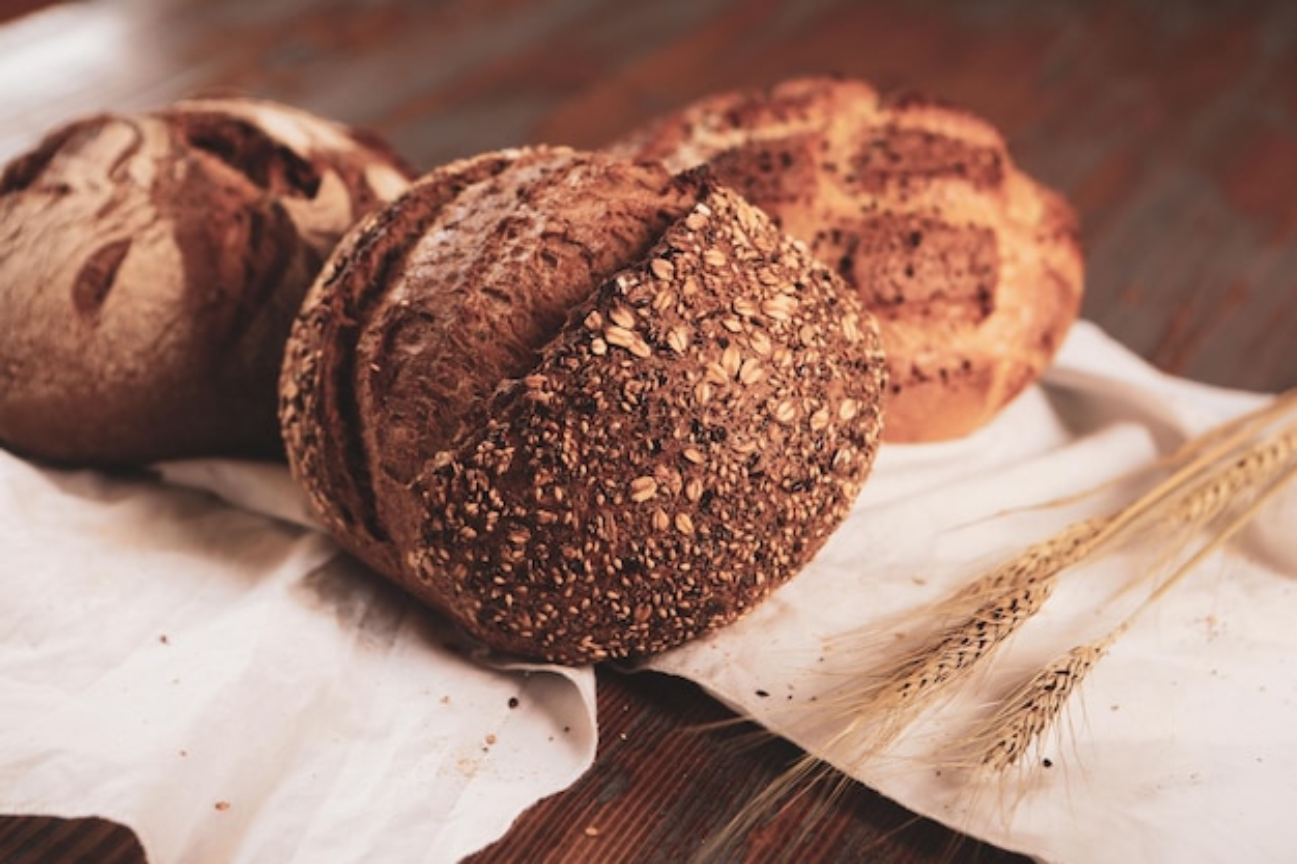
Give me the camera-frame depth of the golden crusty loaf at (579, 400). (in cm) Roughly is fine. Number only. 67
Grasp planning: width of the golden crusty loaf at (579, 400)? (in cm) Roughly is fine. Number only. 20
